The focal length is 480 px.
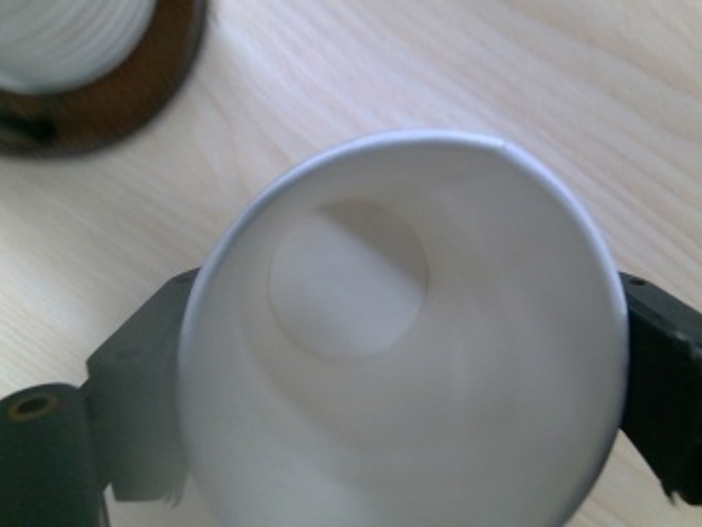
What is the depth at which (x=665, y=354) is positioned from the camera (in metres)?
0.070

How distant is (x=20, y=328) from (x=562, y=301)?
167mm

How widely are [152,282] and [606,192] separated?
0.161 meters

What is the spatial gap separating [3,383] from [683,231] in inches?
9.62

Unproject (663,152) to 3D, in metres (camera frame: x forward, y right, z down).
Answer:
(0.167, 0.111, -0.040)

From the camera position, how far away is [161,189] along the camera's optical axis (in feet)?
0.518

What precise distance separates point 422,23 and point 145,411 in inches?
5.73

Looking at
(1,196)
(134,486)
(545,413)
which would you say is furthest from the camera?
(1,196)

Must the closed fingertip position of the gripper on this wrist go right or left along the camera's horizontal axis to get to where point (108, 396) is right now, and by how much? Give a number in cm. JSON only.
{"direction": "left", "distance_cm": 4.3}

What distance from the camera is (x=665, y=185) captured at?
0.168 meters

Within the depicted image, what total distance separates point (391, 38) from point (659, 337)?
0.126 metres

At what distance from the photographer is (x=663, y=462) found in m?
0.070

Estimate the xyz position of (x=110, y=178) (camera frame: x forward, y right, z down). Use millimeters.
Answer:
(157, -79, -28)

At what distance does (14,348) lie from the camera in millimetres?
161

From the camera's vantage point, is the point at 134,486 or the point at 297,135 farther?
the point at 297,135

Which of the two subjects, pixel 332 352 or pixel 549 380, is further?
pixel 332 352

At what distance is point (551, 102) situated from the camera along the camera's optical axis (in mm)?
163

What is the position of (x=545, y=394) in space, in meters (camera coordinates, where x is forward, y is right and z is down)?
(0.088, 0.036, 0.024)

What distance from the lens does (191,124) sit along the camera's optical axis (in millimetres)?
156

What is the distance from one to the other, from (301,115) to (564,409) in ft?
0.390

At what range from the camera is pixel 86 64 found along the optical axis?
135 mm

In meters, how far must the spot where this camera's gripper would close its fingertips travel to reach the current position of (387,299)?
0.045

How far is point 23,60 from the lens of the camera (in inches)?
4.75

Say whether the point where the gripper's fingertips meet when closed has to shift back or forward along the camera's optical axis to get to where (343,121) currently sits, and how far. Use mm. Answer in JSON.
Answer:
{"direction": "forward", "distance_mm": 47}

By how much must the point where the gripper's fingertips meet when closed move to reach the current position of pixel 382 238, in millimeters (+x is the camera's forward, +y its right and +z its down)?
(40, -1, -14)

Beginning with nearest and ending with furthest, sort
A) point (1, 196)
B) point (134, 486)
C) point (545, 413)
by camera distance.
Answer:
point (134, 486)
point (545, 413)
point (1, 196)
